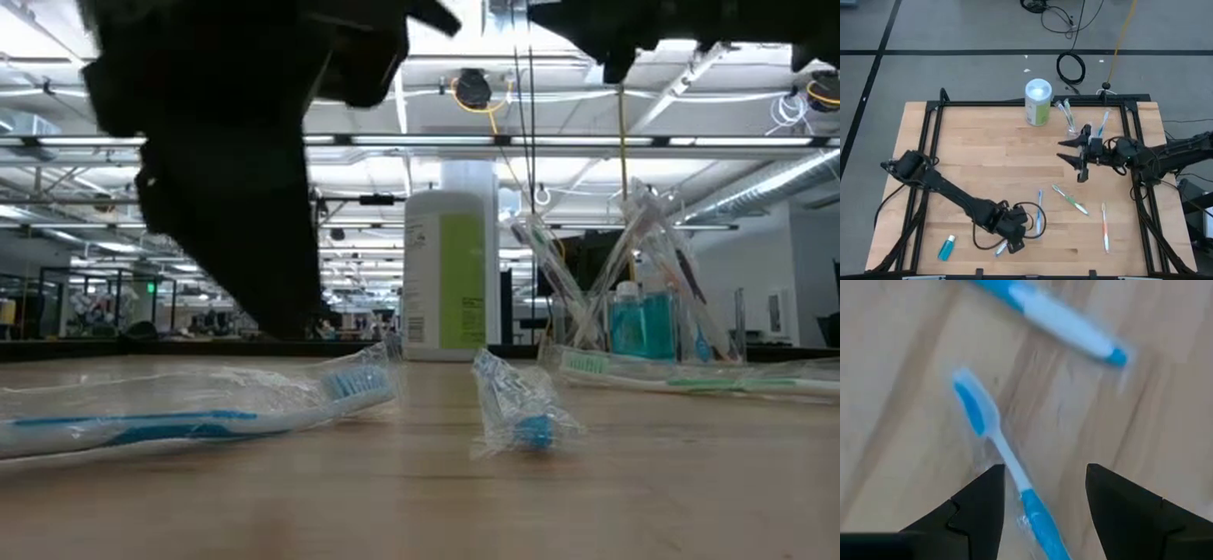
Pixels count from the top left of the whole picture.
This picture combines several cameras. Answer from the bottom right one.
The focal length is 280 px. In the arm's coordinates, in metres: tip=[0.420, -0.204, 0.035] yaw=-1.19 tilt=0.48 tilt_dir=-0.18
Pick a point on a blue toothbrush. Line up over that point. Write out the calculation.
Blue toothbrush: pixel (1003, 451)
Going straight down, the gripper lands at: (1020, 465)
Error right in the picture ≈ -0.009 m
Error up in the picture ≈ 0.008 m
Picture right, in the arm's axes = (cos(yaw), sin(yaw)) = (cos(-1.19), sin(-1.19)) = (0.372, -0.928)
Picture up, in the arm's axes = (-sin(yaw), cos(yaw)) = (0.928, 0.372)
Move = error right * picture right + error up * picture up = -0.009 * (0.372, -0.928) + 0.008 * (0.928, 0.372) = (0.004, 0.011) m
Target = tip + move = (0.420, -0.204) + (0.004, 0.011) = (0.424, -0.193) m
Length of the move = sqrt(0.004^2 + 0.011^2) = 0.012 m
Lined up before moving (within 0.02 m)? 0.012 < 0.02, so yes
